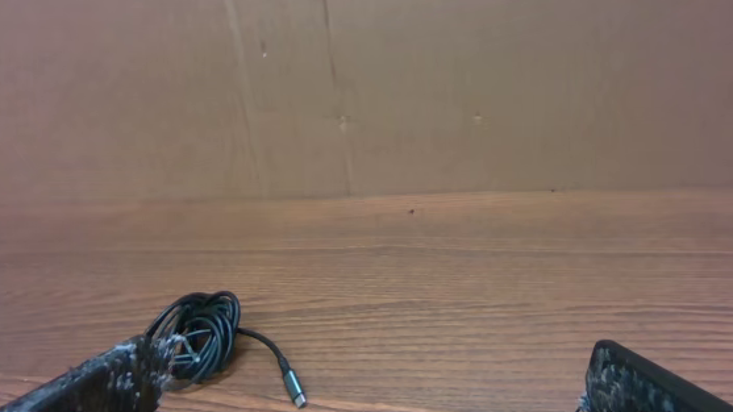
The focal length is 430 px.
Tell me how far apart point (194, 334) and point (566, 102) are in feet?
1.65

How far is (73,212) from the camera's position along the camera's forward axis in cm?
74.9

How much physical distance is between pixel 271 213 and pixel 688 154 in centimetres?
57.4

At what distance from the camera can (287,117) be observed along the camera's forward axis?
2.076 feet

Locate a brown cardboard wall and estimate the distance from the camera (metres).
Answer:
[492,75], 0.548 metres

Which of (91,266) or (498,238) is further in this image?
(91,266)

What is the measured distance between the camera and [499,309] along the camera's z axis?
1.249 ft

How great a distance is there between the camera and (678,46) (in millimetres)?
489

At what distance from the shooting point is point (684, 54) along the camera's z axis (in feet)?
1.61

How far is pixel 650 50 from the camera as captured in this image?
49.8cm

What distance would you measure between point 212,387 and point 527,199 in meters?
0.44

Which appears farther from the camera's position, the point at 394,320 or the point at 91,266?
the point at 91,266

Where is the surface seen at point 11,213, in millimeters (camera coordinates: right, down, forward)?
(-636, 14, 781)

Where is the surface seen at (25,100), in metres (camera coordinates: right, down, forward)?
(-0.562, -0.174, 0.717)

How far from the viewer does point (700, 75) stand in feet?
1.63

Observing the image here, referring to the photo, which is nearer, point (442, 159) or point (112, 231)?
point (442, 159)

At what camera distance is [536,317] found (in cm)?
36.6

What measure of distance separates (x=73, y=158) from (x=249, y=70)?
378 millimetres
